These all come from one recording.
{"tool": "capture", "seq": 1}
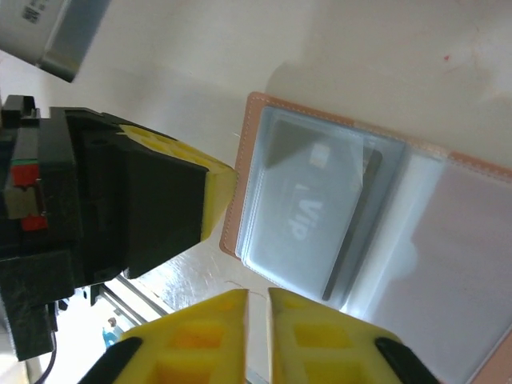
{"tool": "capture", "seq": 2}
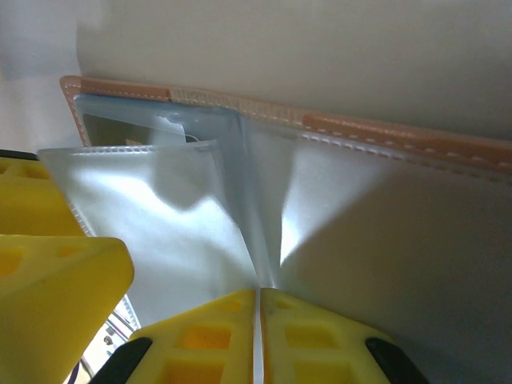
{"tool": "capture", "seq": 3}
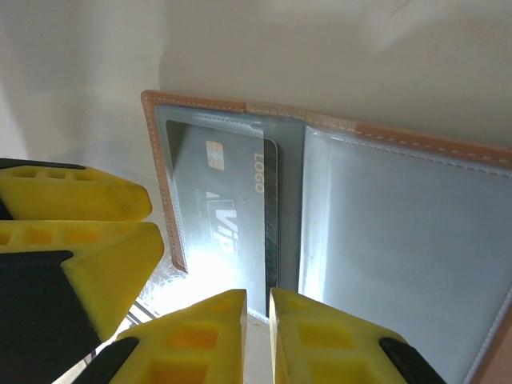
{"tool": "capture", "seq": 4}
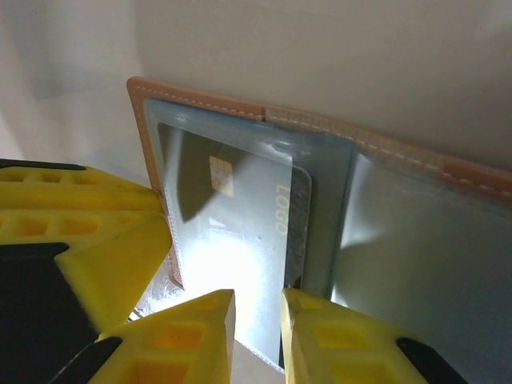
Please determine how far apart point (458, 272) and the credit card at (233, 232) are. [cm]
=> The estimated distance from the credit card at (233, 232) to point (458, 272) is 6.4 centimetres.
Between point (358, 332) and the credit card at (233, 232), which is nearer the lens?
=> Of the credit card at (233, 232) and point (358, 332), the shallower in depth is point (358, 332).
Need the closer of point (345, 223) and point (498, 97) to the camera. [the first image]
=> Of point (345, 223) and point (498, 97), the lower depth value goes to point (498, 97).
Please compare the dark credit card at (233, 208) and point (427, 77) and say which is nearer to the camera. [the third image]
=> Out of the dark credit card at (233, 208) and point (427, 77), closest to the camera is point (427, 77).
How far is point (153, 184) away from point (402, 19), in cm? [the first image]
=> Measured in 3D, the distance from point (153, 184) to point (402, 19) is 12.2 centimetres.
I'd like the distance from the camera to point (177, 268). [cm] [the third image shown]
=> Relative to the camera, point (177, 268) sits at a depth of 20.1 centimetres.
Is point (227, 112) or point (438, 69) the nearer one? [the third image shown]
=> Looking at point (227, 112) and point (438, 69), what sits nearer the lens is point (438, 69).
